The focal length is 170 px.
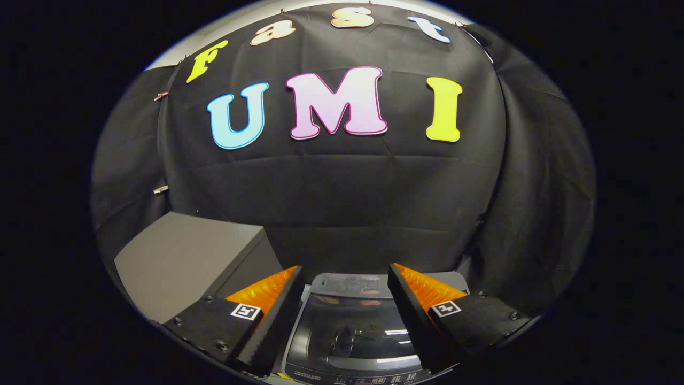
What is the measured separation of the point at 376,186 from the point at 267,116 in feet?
1.724

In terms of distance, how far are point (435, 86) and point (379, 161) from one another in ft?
1.368

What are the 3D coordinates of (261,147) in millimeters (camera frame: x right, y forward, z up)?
(-342, 600, 218)

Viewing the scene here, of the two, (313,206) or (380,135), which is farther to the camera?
(313,206)

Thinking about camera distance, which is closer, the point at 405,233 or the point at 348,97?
the point at 348,97

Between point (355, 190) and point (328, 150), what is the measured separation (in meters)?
0.197

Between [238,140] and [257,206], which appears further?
[257,206]

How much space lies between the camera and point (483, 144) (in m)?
0.506

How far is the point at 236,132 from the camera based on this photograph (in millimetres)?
572

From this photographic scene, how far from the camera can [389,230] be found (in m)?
0.702

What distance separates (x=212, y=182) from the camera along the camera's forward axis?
2.204 ft

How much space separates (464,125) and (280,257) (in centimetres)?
111.2

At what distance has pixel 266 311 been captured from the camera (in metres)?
0.064

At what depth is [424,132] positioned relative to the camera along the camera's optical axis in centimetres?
53.2

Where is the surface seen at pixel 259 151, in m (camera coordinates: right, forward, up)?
(-0.349, 0.607, 0.202)

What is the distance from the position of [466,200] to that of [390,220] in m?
0.358

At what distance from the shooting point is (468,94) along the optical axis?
42.7cm

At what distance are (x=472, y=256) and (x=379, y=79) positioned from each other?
105.5 centimetres

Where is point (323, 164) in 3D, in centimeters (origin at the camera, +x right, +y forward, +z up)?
(-8.7, 61.4, 13.0)

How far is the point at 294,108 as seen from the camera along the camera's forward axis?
0.534 meters

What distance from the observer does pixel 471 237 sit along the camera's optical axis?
698 millimetres
